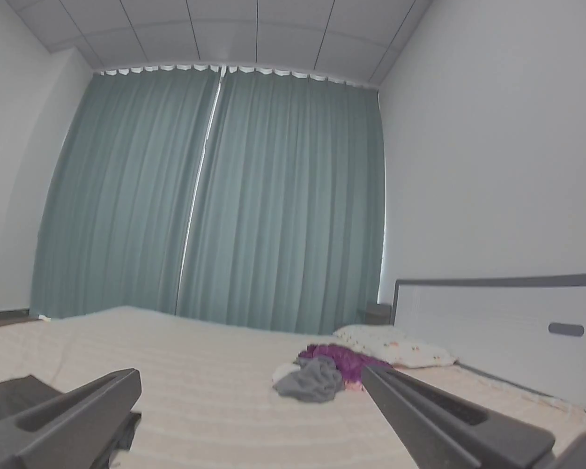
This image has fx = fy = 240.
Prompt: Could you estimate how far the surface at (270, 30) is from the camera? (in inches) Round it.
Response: It's roughly 72 in from the lens.

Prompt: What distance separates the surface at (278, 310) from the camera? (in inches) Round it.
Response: It's about 74 in away.

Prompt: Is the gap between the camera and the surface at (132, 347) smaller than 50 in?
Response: Yes

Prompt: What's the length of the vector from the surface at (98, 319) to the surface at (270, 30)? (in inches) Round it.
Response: Best guess: 102 in.

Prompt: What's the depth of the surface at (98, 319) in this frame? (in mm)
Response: Roughly 936 mm from the viewpoint.

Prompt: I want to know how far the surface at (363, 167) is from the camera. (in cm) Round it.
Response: Approximately 225 cm.

